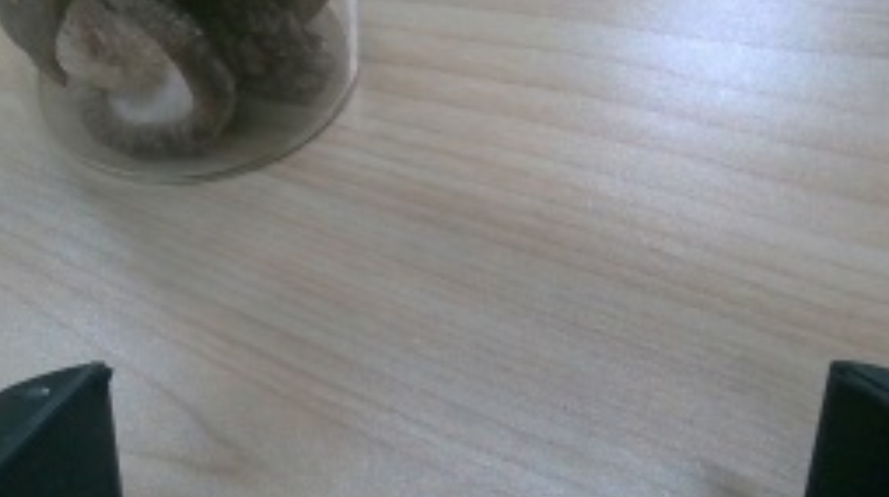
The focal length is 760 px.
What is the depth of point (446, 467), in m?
0.106
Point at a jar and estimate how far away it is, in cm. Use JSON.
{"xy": [173, 26], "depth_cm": 11.2}
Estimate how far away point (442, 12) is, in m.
0.156
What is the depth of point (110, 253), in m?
0.125
